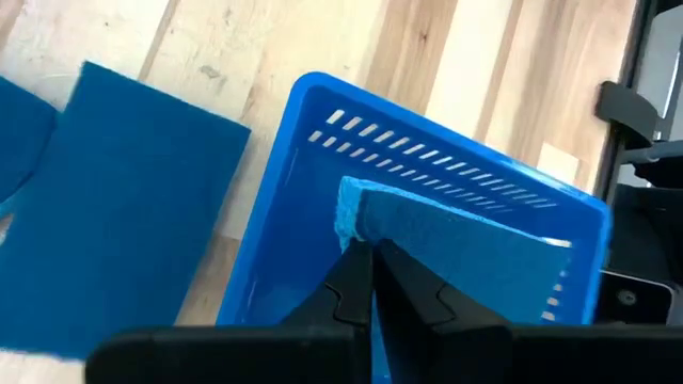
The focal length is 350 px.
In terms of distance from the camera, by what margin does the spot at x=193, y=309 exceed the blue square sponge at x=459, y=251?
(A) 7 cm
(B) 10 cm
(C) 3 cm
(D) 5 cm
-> C
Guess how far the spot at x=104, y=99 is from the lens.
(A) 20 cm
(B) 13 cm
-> B
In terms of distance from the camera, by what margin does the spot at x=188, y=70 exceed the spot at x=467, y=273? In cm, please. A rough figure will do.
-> 3 cm
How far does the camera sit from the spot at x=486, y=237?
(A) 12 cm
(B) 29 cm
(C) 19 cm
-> A
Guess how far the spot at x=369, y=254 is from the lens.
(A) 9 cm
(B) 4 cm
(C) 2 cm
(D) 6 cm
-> A
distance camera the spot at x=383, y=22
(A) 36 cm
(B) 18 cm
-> B
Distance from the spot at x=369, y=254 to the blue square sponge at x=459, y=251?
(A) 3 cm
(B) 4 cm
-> B
